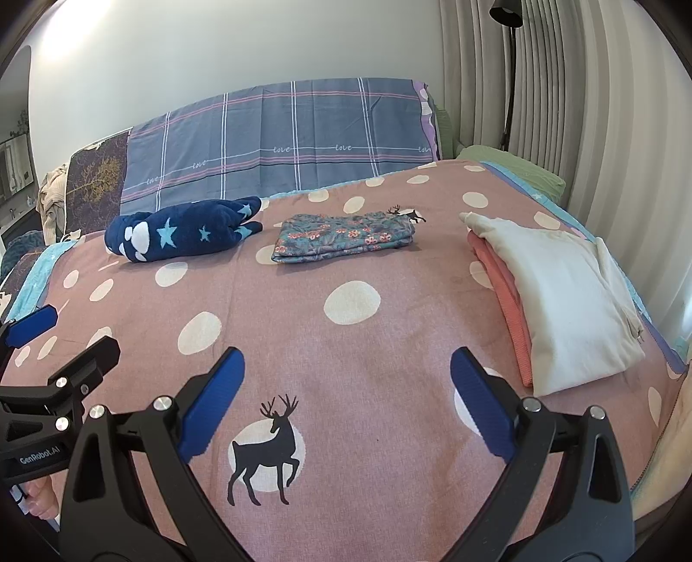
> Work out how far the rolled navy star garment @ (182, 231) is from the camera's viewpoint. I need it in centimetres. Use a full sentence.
The z-distance from the camera to the rolled navy star garment @ (182, 231) is 41.3 cm.
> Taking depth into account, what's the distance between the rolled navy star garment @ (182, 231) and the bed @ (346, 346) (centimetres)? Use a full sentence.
Between the rolled navy star garment @ (182, 231) and the bed @ (346, 346), the distance is 36.4 cm.
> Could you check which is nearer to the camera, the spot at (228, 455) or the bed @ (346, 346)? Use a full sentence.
Comparing the spot at (228, 455) and the bed @ (346, 346), the smaller distance from the camera belongs to the spot at (228, 455).
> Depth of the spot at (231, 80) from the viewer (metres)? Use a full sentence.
From the viewpoint of this photo, the spot at (231, 80) is 0.940 m away.
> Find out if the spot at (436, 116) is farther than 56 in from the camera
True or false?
False
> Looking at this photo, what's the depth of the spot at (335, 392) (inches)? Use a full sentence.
From where the picture was taken, the spot at (335, 392) is about 9.1 in away.
